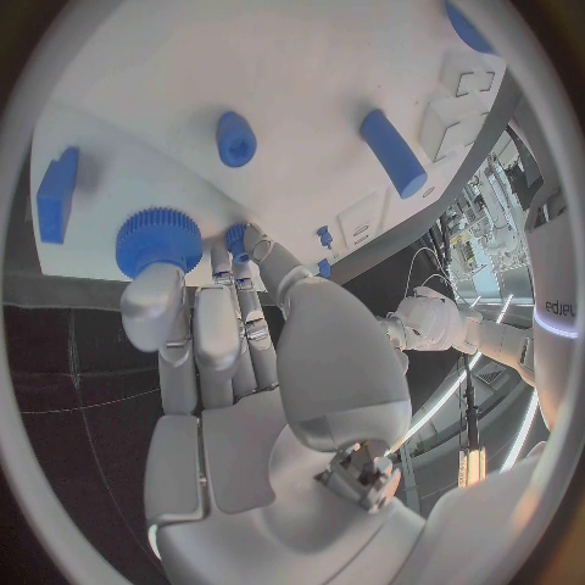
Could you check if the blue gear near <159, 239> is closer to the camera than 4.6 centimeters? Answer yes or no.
No
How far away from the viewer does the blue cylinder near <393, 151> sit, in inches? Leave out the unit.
2.2
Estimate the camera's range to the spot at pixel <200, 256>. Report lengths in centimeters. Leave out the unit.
11.0
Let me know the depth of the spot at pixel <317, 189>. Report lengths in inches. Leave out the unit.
4.3
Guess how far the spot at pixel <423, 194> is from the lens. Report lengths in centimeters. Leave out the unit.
18.0
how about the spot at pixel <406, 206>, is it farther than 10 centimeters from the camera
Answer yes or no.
Yes
